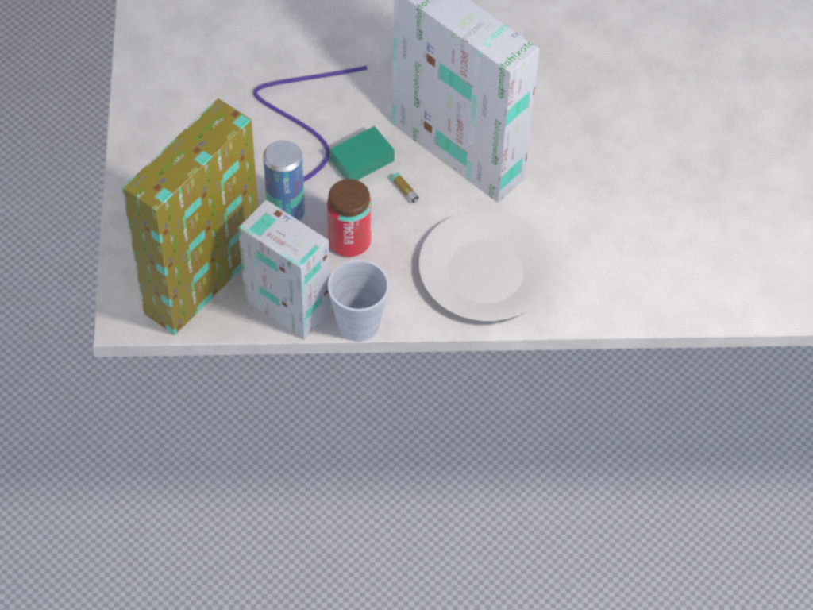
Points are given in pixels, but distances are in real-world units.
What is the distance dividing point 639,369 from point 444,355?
0.358m

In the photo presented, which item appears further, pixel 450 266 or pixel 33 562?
pixel 33 562

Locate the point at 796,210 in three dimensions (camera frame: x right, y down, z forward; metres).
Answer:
(0.549, -0.132, 2.778)

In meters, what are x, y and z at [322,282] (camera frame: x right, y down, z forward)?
(-0.110, -0.030, 2.591)

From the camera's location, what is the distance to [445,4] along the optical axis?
8.519 ft

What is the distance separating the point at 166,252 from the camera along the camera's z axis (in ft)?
8.171

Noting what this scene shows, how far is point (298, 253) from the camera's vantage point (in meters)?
2.515

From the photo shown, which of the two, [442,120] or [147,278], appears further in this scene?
[442,120]

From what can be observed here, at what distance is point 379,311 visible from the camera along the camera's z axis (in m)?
2.594

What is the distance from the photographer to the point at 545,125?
285.3 cm

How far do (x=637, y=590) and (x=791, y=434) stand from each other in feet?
1.404

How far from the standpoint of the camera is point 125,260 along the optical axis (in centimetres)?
271.3

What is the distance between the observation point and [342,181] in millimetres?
2656

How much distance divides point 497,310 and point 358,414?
0.923m

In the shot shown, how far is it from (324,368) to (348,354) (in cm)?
5.2

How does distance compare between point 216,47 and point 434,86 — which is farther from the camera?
point 216,47

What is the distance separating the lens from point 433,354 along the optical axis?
3614 mm

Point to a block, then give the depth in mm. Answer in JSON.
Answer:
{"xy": [362, 154], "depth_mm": 2785}

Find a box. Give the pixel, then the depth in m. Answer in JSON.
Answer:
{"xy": [285, 268], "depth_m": 2.533}
